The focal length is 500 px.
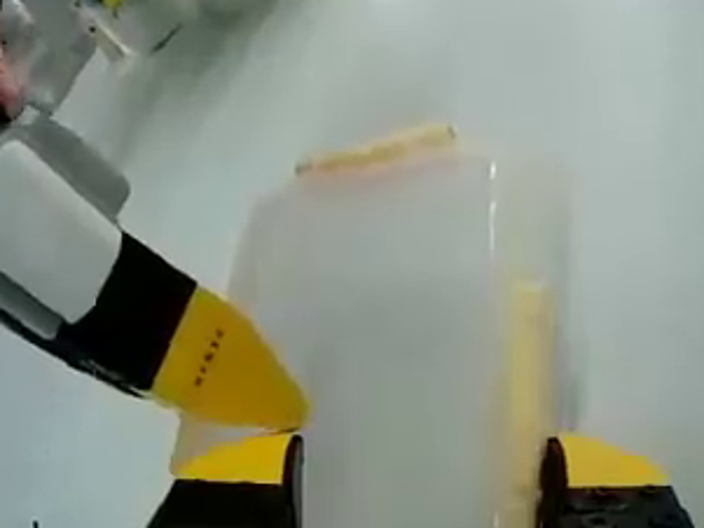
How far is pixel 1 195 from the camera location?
70mm

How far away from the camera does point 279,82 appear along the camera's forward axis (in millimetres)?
378

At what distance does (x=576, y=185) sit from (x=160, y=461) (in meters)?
0.269

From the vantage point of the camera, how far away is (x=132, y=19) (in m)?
0.579

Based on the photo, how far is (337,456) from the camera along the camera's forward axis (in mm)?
196

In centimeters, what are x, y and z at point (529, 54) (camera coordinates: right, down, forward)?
(9.8, -11.7, 24.7)

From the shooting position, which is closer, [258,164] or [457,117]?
[457,117]

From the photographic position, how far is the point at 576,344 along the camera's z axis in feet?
0.555

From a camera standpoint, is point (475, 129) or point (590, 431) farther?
point (475, 129)

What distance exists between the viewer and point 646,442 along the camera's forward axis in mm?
139

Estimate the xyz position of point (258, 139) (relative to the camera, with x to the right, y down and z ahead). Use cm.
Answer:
(-7.1, -9.0, 35.3)

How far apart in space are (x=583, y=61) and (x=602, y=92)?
0.088ft

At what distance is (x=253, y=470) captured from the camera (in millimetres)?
97

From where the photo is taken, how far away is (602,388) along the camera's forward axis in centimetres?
15.7

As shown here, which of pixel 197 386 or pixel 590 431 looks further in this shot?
pixel 590 431

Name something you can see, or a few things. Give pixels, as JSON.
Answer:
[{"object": "container", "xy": [398, 405]}, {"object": "long latch", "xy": [527, 370]}]

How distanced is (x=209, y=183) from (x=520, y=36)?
0.244 meters

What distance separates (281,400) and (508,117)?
0.610 ft
